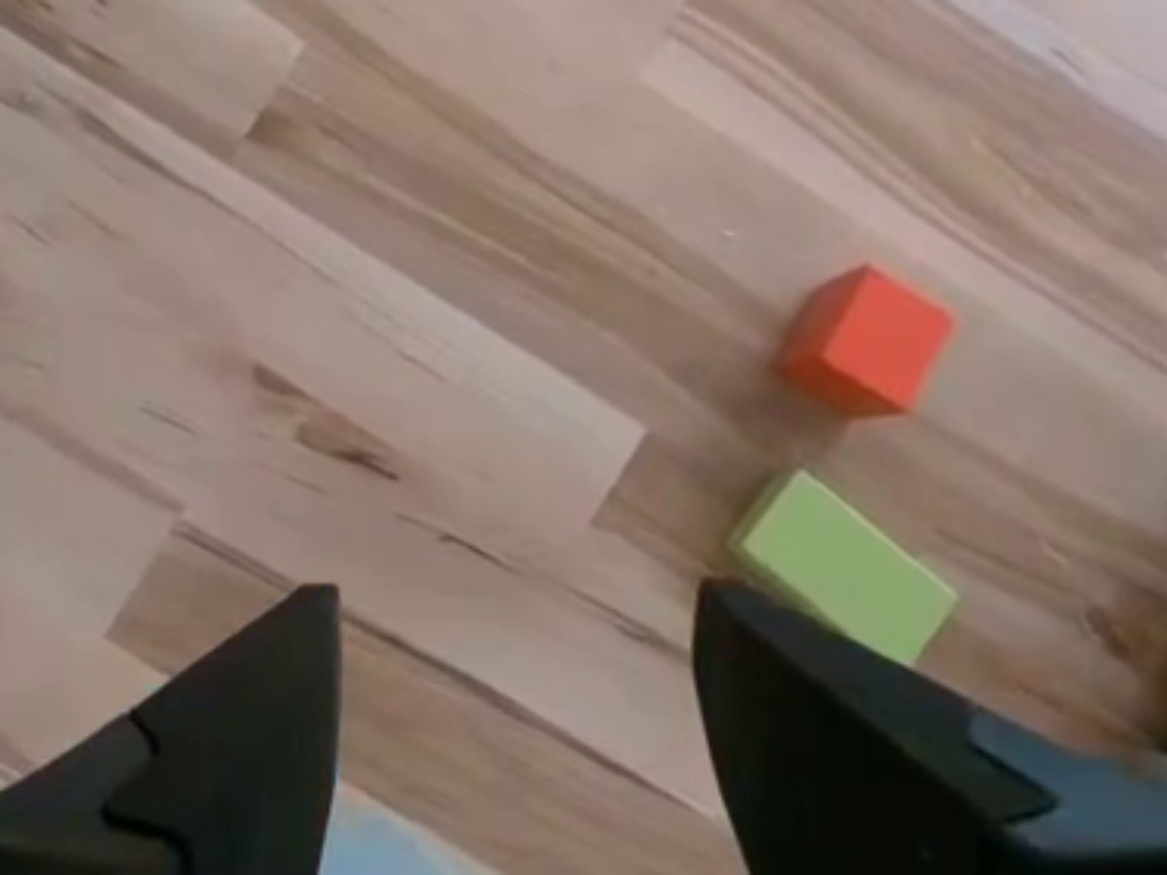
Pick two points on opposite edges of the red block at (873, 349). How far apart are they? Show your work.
Real size: about 4.0 cm
Edges: (803, 307), (924, 379)
Size in the image = sqrt((924 - 803)^2 + (379 - 307)^2) = 141 px
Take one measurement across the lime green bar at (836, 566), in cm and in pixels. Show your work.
Real size: about 6.3 cm
Edges: (756, 504), (929, 638)
Size in the image = sqrt((929 - 756)^2 + (638 - 504)^2) = 219 px
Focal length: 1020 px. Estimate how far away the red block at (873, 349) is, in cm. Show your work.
Depth = focal length * real size / size in the image = 1020 * 4.0 / 141 = 28.9 cm
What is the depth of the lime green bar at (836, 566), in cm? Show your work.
Depth = focal length * real size / size in the image = 1020 * 6.3 / 219 = 29.3 cm
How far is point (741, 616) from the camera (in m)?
0.09
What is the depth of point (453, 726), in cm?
29.2
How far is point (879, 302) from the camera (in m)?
0.28
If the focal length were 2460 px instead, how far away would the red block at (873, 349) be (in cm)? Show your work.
Depth = focal length * real size / size in the image = 2460 * 4.0 / 141 = 69.8 cm
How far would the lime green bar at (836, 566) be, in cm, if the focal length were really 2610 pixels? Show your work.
Depth = focal length * real size / size in the image = 2610 * 6.3 / 219 = 75.1 cm
